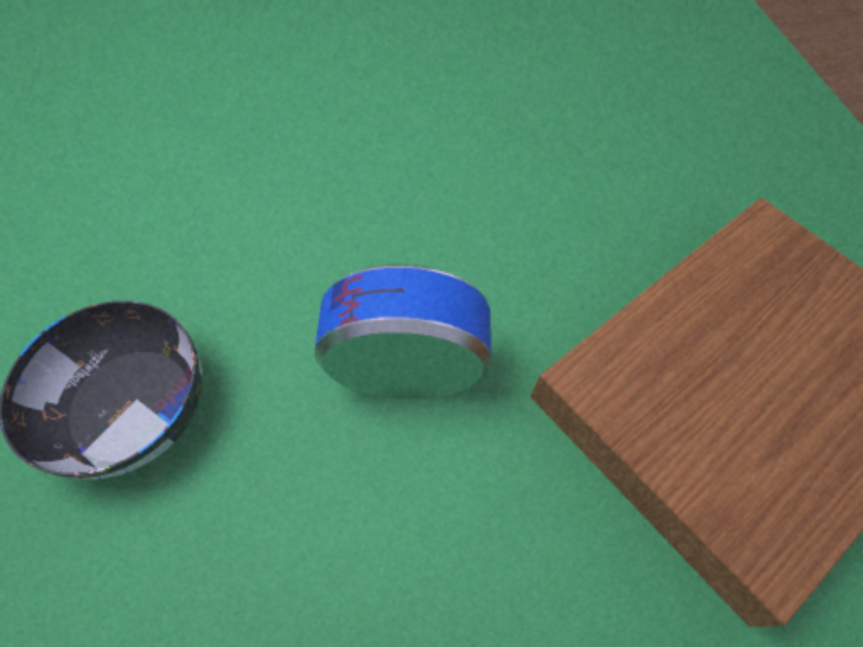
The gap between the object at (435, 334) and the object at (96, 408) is 6.0 cm.
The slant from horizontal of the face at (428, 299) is 16°.
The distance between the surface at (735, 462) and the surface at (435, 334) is 15.3 cm.
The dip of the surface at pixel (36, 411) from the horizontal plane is 64°.
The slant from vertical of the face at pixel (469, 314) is 44°.
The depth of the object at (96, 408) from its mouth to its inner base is 3.2 cm.
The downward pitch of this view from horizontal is 61°.
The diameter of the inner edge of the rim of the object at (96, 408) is 8.8 cm.
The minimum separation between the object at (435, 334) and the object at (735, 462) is 2.6 cm.
